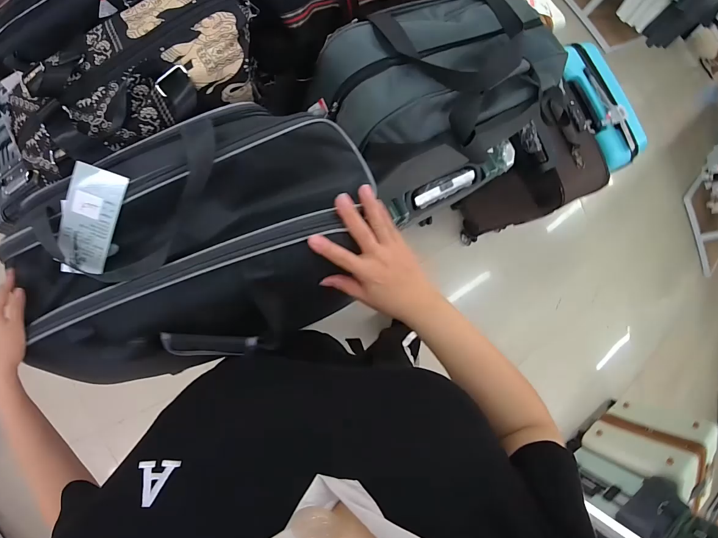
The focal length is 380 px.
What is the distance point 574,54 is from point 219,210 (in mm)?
1118

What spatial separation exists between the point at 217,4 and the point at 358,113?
9.76 inches

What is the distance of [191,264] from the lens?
34.0cm

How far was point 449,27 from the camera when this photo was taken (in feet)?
1.505

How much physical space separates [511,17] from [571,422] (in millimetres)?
1755

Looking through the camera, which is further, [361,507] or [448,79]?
[448,79]

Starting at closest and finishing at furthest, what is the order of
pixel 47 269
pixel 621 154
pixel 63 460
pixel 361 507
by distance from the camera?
pixel 361 507, pixel 63 460, pixel 47 269, pixel 621 154

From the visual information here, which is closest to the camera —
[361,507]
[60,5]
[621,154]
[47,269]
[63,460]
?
[361,507]

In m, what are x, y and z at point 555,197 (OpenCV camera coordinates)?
(0.506, -0.174, 0.846)

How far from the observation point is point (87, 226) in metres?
0.325

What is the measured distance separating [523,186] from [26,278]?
103.8 cm

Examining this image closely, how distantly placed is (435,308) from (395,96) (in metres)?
0.255

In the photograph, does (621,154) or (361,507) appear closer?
(361,507)

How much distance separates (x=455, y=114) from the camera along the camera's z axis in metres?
0.452

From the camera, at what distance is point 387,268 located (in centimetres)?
40.3

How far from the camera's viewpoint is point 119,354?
0.378 meters

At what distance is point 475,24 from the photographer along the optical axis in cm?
46.1

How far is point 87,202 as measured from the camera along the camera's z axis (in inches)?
12.46

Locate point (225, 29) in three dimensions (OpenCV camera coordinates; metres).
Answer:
(-0.162, -0.317, 0.395)

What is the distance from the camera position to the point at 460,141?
1.471 ft

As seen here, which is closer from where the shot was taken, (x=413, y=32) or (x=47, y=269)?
(x=47, y=269)

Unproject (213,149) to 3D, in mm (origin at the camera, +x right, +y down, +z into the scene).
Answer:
(-141, -119, 335)

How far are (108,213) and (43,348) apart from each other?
183 mm
